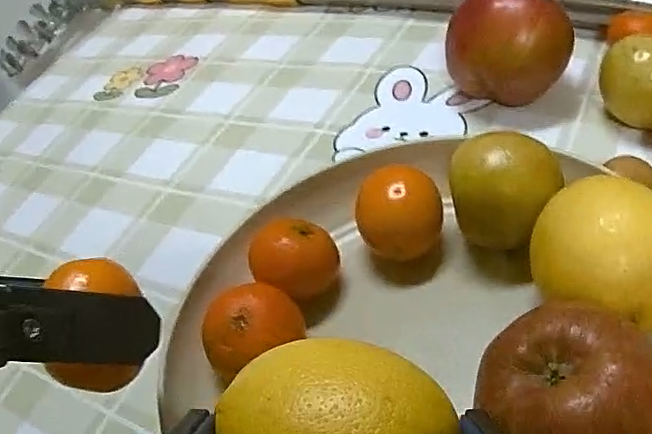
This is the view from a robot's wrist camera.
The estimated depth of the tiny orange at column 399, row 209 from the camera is 25.0 cm.
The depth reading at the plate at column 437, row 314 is 24.9 cm.
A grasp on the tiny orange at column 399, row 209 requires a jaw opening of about 3.5 cm.
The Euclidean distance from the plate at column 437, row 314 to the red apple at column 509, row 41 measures 14.4 cm.
